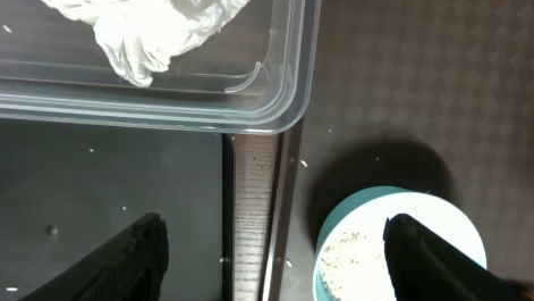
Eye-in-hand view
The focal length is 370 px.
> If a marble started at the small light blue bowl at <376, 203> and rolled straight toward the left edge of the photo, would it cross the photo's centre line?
yes
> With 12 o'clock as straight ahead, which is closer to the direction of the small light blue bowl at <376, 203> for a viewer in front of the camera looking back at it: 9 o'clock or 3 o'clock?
9 o'clock
